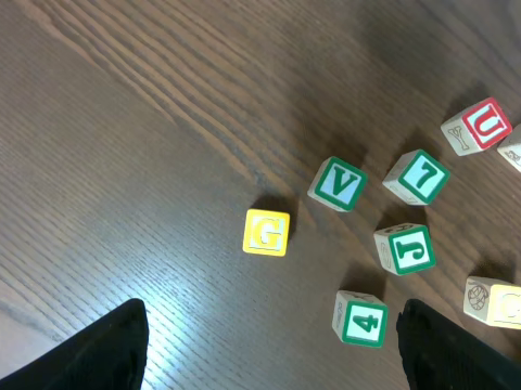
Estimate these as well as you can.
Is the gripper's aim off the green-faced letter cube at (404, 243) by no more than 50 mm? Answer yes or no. No.
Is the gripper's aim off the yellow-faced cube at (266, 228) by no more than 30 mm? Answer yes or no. No.
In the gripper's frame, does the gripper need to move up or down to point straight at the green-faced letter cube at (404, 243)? down
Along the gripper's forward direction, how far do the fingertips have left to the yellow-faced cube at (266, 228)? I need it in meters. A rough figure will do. 0.14
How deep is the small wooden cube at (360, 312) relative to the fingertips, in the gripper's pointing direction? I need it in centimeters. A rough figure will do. 11
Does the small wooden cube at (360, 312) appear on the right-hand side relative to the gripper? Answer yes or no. Yes.
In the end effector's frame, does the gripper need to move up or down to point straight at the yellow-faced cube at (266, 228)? down
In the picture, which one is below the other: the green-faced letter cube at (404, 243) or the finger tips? The finger tips.
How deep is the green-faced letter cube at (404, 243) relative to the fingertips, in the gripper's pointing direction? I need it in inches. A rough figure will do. 5
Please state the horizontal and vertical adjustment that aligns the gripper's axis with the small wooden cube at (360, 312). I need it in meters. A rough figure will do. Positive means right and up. 0.06, -0.11
